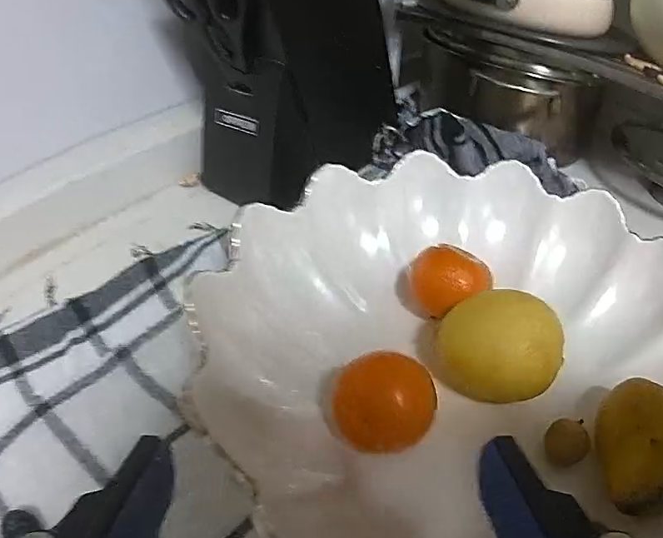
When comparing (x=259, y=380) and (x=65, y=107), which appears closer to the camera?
(x=259, y=380)

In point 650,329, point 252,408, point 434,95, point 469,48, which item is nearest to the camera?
point 252,408

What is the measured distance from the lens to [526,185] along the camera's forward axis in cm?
31.5

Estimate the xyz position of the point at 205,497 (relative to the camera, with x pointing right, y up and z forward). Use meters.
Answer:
(-0.058, -0.103, 0.212)

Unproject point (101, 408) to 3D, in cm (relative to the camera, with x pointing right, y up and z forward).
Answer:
(-12.2, -7.2, 24.5)

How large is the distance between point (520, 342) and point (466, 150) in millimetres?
251

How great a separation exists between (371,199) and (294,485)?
18.1cm

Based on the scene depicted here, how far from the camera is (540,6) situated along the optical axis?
0.38 metres

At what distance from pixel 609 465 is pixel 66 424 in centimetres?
26.9

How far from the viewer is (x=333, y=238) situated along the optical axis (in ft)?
0.97

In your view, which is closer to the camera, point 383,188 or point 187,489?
point 187,489

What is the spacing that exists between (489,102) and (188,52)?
0.27 m

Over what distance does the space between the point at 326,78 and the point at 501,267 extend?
0.18 meters

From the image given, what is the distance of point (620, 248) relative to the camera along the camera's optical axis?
287mm

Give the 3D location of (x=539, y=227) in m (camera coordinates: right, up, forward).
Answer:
(0.134, 0.028, 0.313)

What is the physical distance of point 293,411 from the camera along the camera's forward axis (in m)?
0.23

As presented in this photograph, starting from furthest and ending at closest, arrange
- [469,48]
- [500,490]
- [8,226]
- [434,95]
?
[434,95]
[469,48]
[8,226]
[500,490]

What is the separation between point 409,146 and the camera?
428mm

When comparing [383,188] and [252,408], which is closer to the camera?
[252,408]

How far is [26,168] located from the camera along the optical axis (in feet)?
1.08

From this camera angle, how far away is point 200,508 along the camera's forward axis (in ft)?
0.68

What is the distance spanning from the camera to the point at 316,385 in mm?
250

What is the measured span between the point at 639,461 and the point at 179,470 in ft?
0.69
